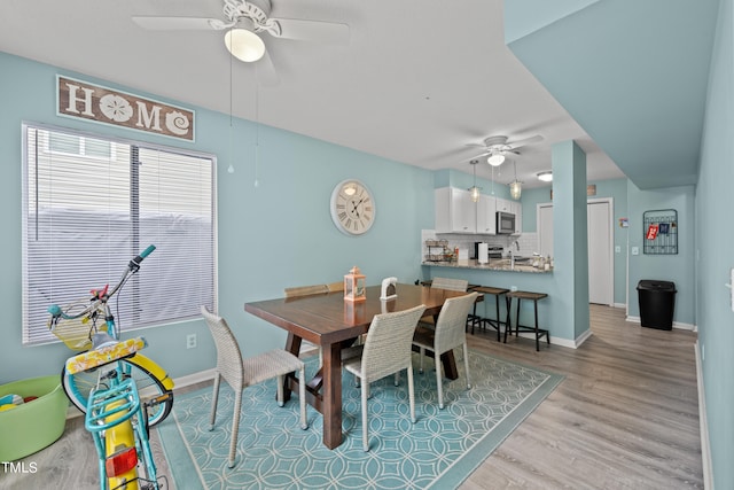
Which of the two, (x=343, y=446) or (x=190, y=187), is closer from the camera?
(x=343, y=446)

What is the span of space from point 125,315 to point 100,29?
1931 mm

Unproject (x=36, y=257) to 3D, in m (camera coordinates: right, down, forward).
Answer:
(-2.22, 0.08, 2.10)

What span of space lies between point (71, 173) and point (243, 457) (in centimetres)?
226

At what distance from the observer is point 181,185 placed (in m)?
2.73

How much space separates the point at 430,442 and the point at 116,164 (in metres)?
2.99

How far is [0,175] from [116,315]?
3.73ft

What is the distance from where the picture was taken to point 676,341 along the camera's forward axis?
384cm

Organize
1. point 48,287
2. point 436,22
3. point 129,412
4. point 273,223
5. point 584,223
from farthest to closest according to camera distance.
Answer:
point 584,223, point 273,223, point 48,287, point 436,22, point 129,412

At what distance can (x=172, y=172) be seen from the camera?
2.68 metres

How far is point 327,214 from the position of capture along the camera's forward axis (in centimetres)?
372

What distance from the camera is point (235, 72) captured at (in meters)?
2.25

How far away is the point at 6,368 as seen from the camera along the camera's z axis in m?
2.04

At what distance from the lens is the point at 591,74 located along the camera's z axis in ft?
4.72

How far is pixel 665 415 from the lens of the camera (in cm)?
221

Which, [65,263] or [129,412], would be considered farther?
[65,263]

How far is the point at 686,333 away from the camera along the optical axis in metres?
4.15

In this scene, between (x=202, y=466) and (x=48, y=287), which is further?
(x=48, y=287)

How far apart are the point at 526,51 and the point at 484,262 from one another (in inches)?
154

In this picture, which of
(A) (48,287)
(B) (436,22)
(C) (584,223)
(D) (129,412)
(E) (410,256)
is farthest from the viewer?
(E) (410,256)

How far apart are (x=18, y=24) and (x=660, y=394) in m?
4.99

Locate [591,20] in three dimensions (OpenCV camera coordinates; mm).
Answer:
(774, -776, 1084)

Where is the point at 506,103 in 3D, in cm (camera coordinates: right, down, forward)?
(119, -120, 268)
